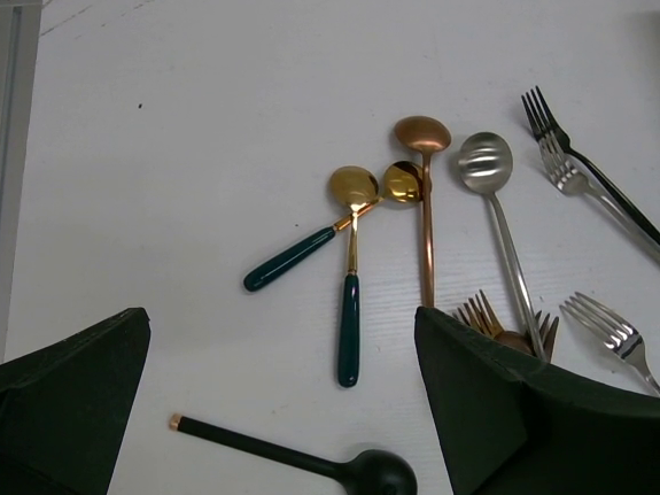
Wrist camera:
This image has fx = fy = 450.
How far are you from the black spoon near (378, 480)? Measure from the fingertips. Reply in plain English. I estimate 20 centimeters.
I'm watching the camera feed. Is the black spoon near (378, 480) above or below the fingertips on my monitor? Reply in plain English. In the picture, the black spoon near (378, 480) is below the fingertips.
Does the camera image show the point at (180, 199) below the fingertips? No.
